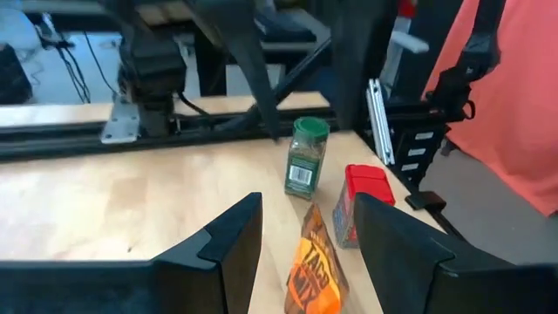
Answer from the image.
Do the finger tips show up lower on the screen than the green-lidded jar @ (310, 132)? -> Yes
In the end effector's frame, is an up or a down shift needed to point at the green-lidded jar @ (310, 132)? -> Down
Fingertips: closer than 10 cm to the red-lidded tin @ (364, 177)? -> No
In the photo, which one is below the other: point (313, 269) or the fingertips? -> Point (313, 269)
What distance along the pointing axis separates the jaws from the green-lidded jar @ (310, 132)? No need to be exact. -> 23 cm
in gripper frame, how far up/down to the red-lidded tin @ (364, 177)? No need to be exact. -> Down: 7 cm
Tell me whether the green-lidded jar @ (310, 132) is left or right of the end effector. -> Right
